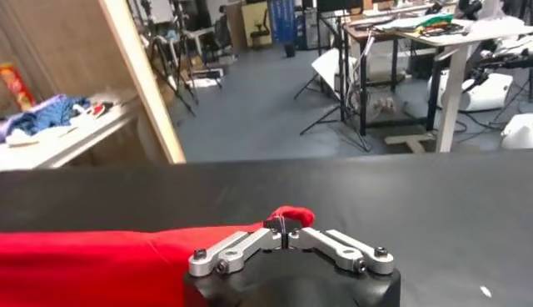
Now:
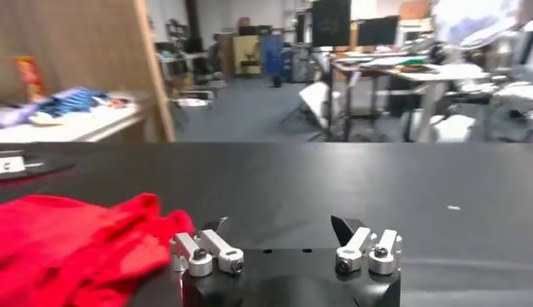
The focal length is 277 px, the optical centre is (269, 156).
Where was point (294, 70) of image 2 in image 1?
[307, 36]
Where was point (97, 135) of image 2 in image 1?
[77, 150]
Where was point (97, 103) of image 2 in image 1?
[77, 112]
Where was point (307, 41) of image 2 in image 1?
[314, 5]
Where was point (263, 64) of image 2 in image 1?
[275, 33]
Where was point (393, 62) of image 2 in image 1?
[413, 22]
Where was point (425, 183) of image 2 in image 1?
[443, 234]
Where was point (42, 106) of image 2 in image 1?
[17, 122]
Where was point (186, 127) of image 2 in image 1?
[196, 111]
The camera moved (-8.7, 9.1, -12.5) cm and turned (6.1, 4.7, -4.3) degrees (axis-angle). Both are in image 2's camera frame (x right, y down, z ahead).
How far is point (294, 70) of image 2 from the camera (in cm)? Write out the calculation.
In image 1: (307, 36)
Lens distortion: small
Without the rotation = (307, 36) rotated by (-6.1, -4.7, 4.3) degrees = (290, 73)
Disparity in x = 290 - 294 = -4 px, too small to triangulate
Estimated depth ≈ 601.0 cm
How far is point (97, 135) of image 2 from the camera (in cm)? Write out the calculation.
In image 1: (77, 150)
Lens distortion: small
Without the rotation = (77, 150) rotated by (-6.1, -4.7, 4.3) degrees = (41, 164)
Disparity in x = 41 - 97 = -56 px
Pixels from centre = 41 - 269 = -228 px
Depth = (focal length · move right - pixels from centre · move ahead) / disparity = (277 · (-8.7) - (-228) · (-12.5)) / (-56) = (-2409.9 - 2850) / (-56) = -5259.9 / (-56) = 93.9 cm
